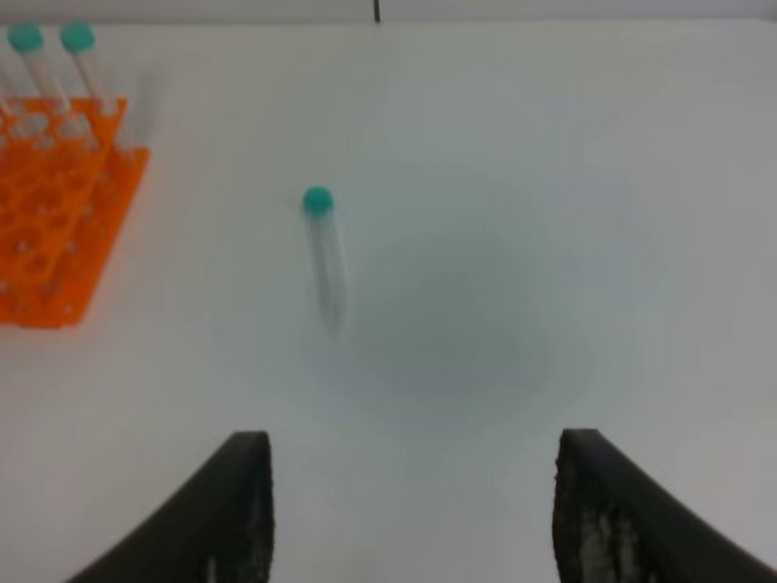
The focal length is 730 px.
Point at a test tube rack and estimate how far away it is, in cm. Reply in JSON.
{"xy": [66, 187], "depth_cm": 44.6}
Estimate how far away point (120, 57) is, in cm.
61.0
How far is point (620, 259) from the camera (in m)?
0.451
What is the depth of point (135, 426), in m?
0.399
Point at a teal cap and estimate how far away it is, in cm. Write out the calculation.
Location: (77, 37)
Edges: (62, 42), (91, 32)
Size in the image = √((91 − 62)² + (42 − 32)²) = 31 px
True size ≈ 1.8 cm
Depth = focal length × true size ÷ size in the image = 730 × 1.8 ÷ 31 = 42.4 cm
